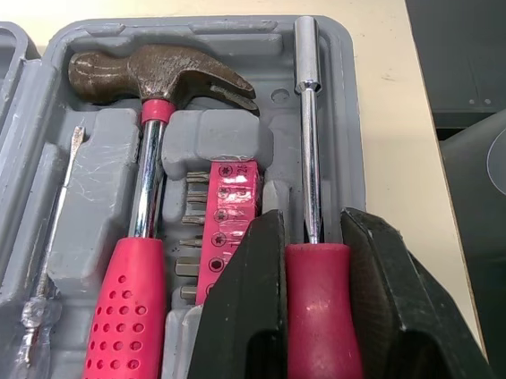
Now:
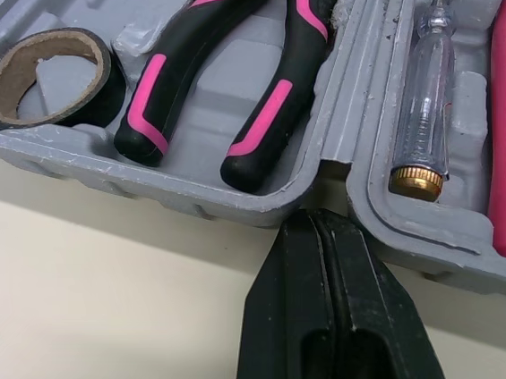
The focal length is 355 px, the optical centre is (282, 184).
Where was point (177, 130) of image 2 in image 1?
out of view
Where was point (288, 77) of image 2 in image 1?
out of view
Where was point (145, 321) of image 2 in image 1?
out of view
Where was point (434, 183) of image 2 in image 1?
out of view
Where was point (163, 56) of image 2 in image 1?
out of view
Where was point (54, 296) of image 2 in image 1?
out of view
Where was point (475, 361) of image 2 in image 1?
out of view
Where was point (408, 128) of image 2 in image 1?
out of view
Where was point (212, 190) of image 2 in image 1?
out of view
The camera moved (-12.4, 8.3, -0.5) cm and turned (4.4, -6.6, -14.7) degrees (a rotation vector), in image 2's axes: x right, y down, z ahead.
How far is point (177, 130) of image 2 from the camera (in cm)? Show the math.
Same point in image 1: out of view, so can't triangulate
Depth ≈ 11.1 cm
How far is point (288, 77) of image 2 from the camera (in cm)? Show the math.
Same point in image 1: out of view, so can't triangulate
Depth ≈ 9.9 cm
